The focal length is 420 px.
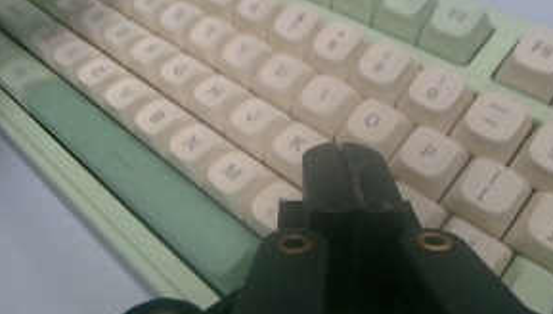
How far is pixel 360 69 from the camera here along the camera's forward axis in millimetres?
133

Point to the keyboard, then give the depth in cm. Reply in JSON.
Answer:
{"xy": [221, 67], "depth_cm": 15.6}

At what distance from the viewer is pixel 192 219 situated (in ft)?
0.404

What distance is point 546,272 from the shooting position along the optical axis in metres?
0.092

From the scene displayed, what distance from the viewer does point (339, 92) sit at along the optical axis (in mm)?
133

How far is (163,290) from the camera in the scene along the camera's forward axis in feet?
0.391

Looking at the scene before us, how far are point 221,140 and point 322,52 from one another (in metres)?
0.045

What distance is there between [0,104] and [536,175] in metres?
0.195

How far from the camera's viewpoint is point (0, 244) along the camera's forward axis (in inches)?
6.53

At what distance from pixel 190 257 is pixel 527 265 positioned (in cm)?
8.8

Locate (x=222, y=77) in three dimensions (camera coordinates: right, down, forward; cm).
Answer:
(-1.8, -2.8, 14.9)

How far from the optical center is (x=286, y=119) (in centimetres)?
13.5

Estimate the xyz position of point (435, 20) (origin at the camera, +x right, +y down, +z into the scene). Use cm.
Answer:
(5.2, -4.5, 13.4)

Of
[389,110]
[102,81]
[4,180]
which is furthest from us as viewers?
[4,180]

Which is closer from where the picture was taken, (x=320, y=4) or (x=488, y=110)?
(x=488, y=110)

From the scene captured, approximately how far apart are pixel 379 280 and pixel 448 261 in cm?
1.6

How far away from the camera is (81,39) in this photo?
0.603ft

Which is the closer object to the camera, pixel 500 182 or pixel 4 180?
pixel 500 182
